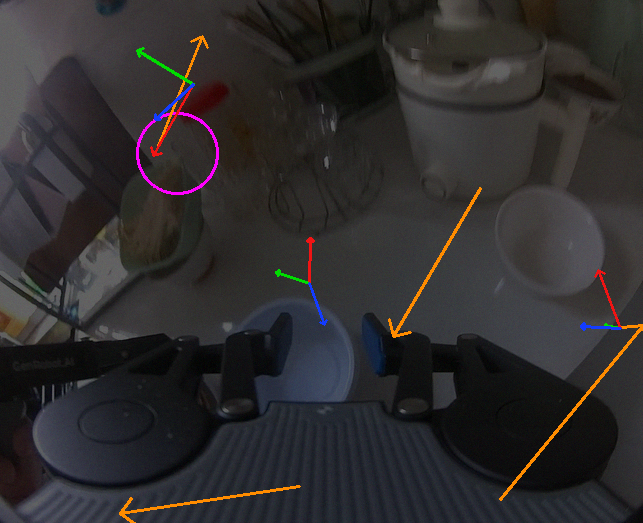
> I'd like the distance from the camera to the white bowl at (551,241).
10.2 in
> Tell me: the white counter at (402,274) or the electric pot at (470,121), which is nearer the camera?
the electric pot
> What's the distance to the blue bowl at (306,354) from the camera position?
11.7 in
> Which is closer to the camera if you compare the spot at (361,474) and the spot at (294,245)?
the spot at (361,474)
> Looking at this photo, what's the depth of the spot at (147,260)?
13.6 in
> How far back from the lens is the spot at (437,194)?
12.7 in
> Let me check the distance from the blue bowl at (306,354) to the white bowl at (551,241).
11.6 in
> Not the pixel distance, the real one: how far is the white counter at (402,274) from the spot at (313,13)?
16.4 in
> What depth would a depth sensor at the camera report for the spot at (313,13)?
14.5 in
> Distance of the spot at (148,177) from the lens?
13.8 in
